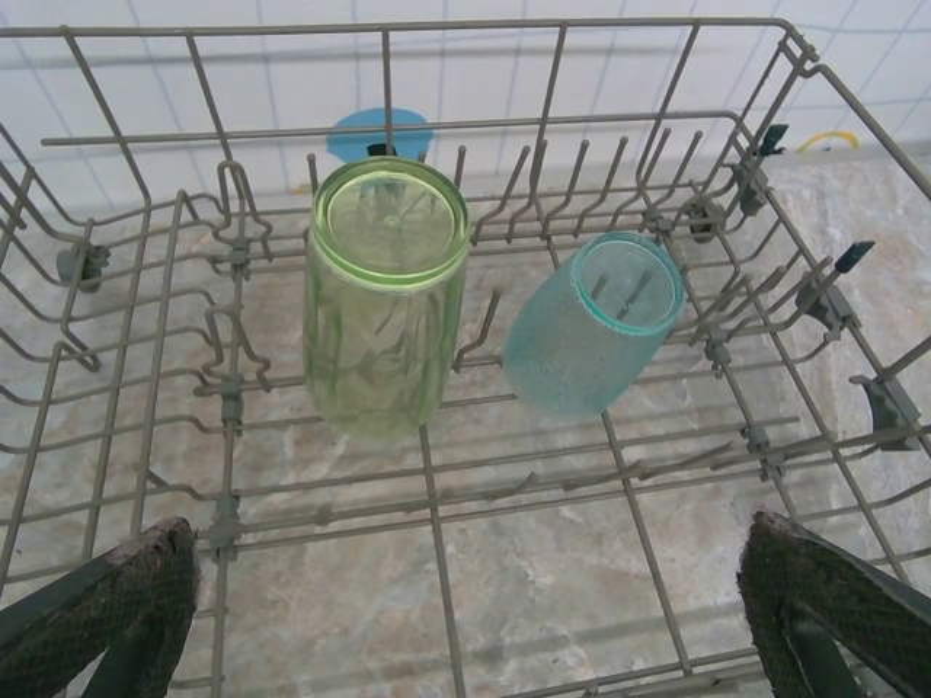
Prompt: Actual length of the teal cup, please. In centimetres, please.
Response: About 11.1 centimetres.

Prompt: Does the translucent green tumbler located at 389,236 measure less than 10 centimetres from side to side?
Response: Yes.

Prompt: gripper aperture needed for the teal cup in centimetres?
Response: About 6.3 centimetres.

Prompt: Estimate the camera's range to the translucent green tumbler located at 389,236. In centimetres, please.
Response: About 21.7 centimetres.

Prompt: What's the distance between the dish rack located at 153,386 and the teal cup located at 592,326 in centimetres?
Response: About 21.9 centimetres.

